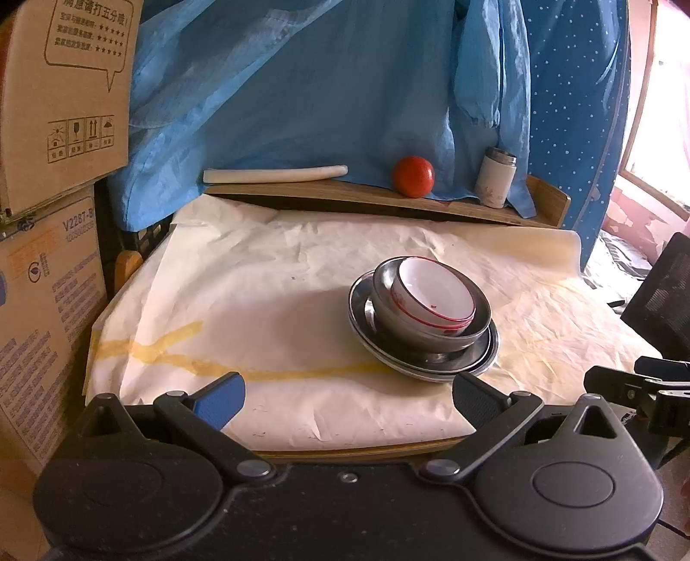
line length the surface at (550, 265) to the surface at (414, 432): 49.4 cm
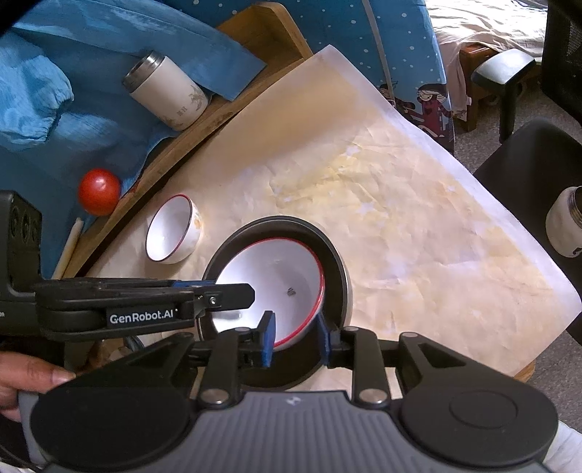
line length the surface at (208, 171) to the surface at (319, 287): 25.3 cm
